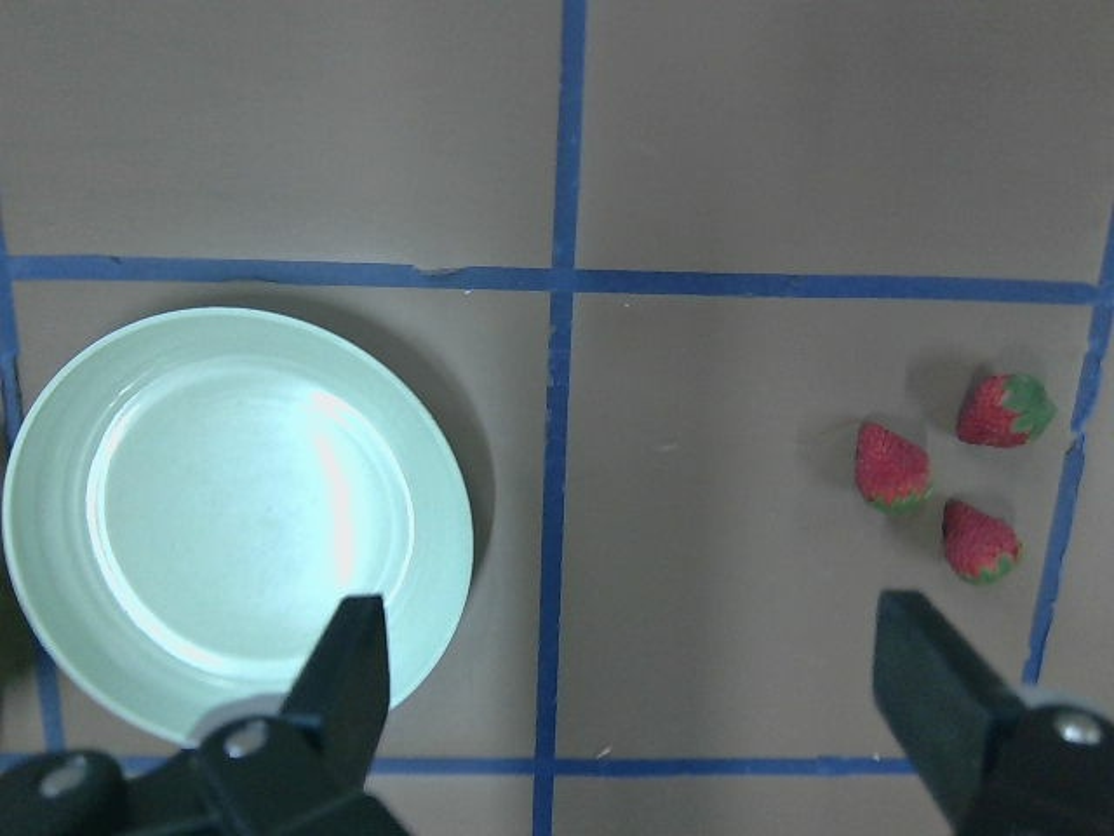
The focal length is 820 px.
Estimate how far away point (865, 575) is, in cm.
38.4
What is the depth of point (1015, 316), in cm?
35.7
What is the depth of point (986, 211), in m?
0.345
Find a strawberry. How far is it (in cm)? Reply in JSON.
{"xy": [1006, 410], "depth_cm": 33.7}
